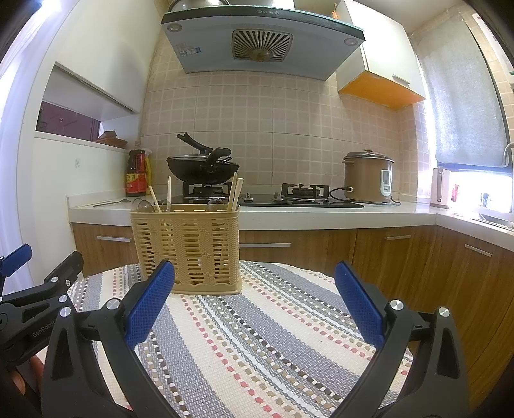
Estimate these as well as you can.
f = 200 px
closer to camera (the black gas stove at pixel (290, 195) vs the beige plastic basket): The beige plastic basket
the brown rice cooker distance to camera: 80.5 cm
